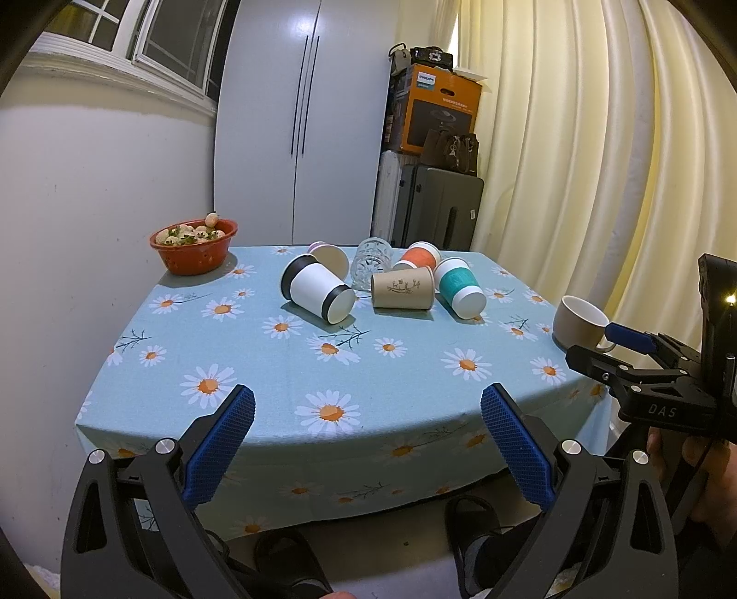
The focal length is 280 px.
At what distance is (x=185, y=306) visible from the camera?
375 millimetres

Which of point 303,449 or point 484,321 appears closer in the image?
point 303,449

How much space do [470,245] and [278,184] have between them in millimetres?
1166

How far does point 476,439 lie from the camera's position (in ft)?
1.017

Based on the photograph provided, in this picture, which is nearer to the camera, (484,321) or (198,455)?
(198,455)

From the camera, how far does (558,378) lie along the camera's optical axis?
0.331m

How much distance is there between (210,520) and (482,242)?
1.524 metres

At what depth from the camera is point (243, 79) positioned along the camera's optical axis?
1.111 metres

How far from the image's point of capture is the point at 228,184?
4.676ft

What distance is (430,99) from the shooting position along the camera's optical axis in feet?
3.939

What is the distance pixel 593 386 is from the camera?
36.8 centimetres

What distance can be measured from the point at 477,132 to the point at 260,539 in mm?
1905

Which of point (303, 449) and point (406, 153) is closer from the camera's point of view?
point (303, 449)

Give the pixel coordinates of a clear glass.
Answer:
(371,265)

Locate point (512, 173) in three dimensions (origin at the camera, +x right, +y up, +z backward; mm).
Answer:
(690, 654, -1142)

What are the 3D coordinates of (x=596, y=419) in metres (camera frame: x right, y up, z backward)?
(0.422, -0.207, -0.376)

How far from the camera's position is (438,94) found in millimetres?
1188

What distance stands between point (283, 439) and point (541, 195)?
1.292 meters
